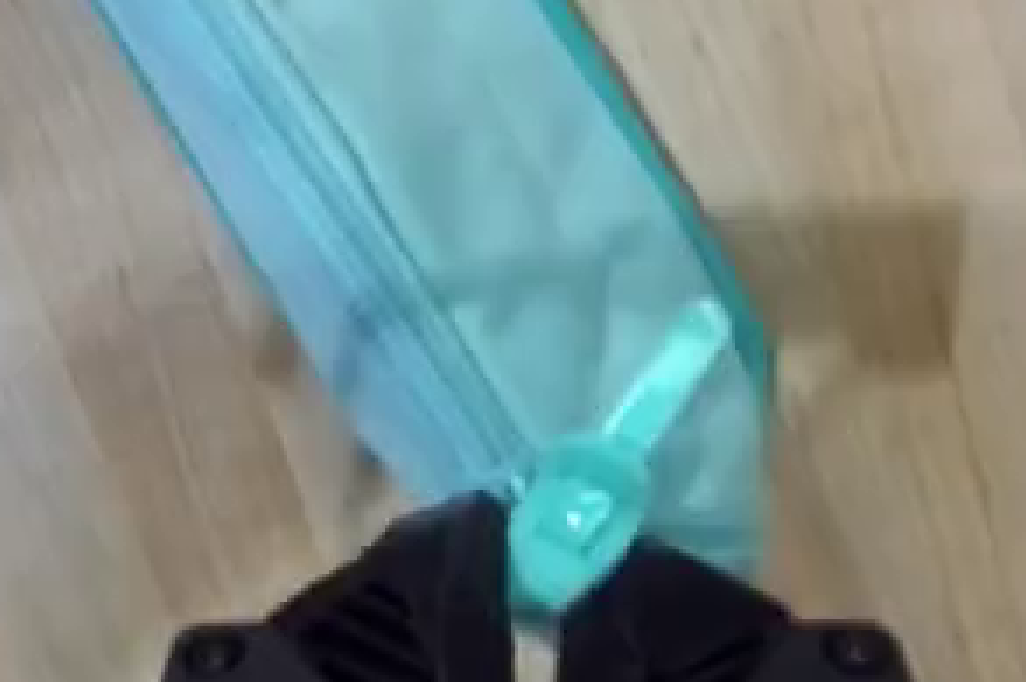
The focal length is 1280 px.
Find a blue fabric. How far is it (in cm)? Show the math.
Position in the image: (453, 201)
Edge pixels: (263, 282), (605, 69)
Size in pixels = sqrt((605 - 263)**2 + (282 - 69)**2) = 403 px
Real size ~ 9.0 cm
Distance from the camera = focal length * real size / size in pixels = 1280 * 9.0 / 403 = 28.6 cm
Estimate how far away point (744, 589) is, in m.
0.177
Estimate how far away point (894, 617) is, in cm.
29.5
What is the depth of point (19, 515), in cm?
33.0
